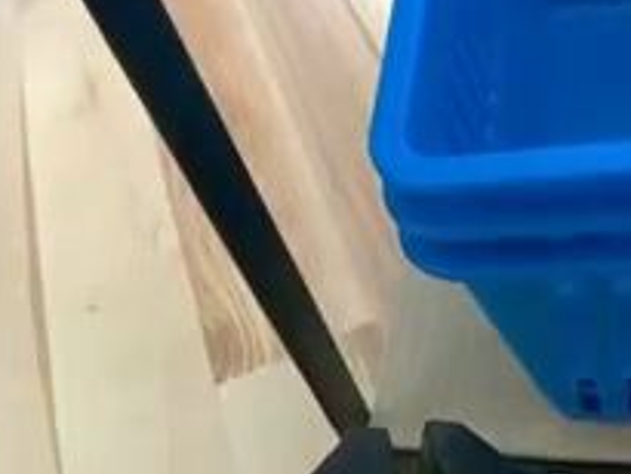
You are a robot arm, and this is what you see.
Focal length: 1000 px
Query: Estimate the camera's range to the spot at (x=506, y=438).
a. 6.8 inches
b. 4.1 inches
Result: a. 6.8 inches
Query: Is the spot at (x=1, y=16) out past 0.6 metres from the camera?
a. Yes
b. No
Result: b. No
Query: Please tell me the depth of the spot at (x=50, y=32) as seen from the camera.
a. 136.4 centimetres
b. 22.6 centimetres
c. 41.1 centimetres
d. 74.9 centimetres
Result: c. 41.1 centimetres
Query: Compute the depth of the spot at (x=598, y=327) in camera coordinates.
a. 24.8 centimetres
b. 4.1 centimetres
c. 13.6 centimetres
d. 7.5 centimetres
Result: c. 13.6 centimetres
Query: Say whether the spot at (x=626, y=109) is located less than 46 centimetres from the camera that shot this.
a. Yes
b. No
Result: a. Yes
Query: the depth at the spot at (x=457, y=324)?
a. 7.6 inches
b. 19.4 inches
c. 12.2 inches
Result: a. 7.6 inches
